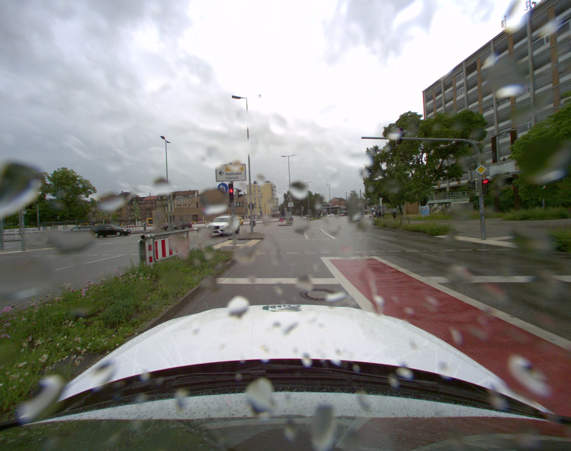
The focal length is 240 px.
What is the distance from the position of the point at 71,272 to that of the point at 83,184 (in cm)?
8968

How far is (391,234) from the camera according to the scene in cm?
1802

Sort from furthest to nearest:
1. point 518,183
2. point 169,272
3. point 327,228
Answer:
point 327,228, point 518,183, point 169,272

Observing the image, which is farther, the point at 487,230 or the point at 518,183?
the point at 487,230

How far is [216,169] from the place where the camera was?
12.9m

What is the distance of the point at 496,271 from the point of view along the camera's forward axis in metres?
6.24

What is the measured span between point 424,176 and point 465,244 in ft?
112

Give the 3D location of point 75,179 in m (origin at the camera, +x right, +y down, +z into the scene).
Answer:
(-69.00, -14.94, 74.90)

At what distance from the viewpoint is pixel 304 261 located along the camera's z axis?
8.03 metres

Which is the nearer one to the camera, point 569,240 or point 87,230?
point 569,240

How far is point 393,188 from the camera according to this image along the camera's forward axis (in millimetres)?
21822

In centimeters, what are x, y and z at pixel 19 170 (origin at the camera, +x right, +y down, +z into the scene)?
(-7934, -1619, 6723)

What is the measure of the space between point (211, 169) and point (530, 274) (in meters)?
12.8

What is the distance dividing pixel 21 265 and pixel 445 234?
70.9 feet

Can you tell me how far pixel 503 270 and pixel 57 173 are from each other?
332ft

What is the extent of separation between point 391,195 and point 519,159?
935 cm

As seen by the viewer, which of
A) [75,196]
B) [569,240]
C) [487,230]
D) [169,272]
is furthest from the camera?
[75,196]

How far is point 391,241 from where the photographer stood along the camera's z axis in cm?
1341

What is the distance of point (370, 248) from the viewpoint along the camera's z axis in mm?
11090

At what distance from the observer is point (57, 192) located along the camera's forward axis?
70.5 metres

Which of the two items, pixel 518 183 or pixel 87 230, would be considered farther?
pixel 87 230

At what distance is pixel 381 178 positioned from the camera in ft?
155

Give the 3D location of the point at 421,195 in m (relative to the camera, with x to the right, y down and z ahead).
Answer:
(22.91, -5.10, 40.61)
